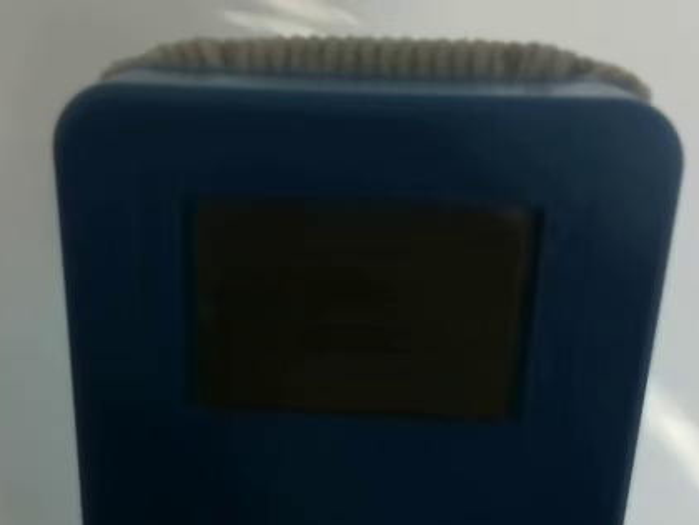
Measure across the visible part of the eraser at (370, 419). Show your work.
Actual span: about 5.3 cm
Endpoints: (75, 419), (639, 419)
Apparent span = 639 - 75 = 564 px
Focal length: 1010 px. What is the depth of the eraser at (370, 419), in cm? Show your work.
Depth = focal length * actual span / apparent span = 1010 * 5.3 / 564 = 9.5 cm
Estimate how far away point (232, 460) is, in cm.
9.5
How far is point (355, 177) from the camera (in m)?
0.086
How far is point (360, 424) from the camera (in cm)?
9.3
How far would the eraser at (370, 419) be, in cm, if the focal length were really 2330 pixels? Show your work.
Depth = focal length * actual span / apparent span = 2330 * 5.3 / 564 = 21.9 cm
